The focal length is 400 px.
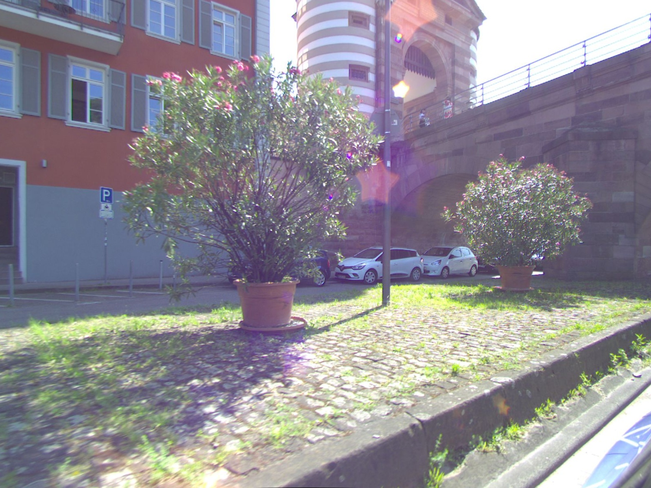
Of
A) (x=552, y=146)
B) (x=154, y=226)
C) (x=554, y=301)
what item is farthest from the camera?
(x=552, y=146)

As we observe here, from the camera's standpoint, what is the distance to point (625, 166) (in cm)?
1277

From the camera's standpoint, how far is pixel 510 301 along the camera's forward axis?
294 inches

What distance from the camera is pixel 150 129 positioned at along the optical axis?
4.79 m

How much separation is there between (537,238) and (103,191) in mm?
12557

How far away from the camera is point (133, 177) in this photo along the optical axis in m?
14.9

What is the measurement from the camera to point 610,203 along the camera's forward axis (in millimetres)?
12828

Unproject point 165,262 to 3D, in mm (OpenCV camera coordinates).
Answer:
(-6297, 691, 15641)

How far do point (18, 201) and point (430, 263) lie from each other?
636 inches

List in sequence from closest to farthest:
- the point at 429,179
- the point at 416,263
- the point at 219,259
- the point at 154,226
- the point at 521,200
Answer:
the point at 154,226 < the point at 219,259 < the point at 521,200 < the point at 416,263 < the point at 429,179

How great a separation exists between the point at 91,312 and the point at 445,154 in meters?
15.0

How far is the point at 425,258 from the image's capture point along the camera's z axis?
19.2 meters

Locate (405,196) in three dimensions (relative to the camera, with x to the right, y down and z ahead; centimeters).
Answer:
(389, -224, 2001)

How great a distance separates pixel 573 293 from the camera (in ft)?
29.0

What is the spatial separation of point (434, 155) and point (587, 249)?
765cm

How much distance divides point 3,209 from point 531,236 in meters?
20.6

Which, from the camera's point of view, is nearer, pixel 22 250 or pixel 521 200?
pixel 521 200

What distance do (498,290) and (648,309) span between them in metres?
2.93

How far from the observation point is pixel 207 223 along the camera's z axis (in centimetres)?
516

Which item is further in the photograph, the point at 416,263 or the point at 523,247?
the point at 416,263

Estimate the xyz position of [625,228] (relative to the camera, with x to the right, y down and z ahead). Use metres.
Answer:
(9.18, -0.47, 12.77)

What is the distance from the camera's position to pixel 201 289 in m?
4.45

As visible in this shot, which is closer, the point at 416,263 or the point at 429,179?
the point at 416,263
